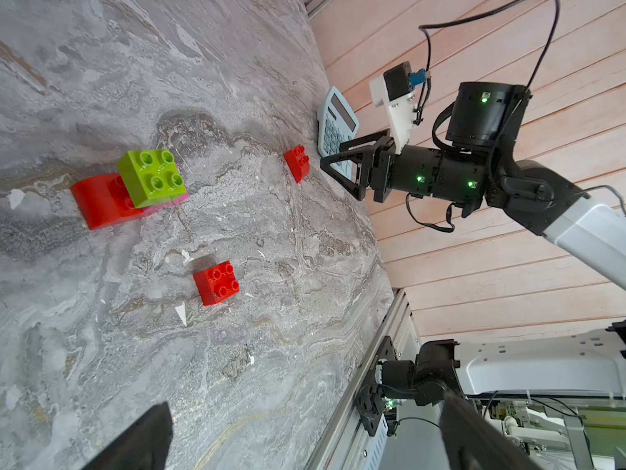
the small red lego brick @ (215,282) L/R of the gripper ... Left.
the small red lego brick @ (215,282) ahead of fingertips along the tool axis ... 0.161 m.
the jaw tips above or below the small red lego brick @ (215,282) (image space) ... Below.
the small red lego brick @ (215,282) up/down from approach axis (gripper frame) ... Down: 0.052 m.
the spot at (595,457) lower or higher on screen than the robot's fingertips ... Lower.
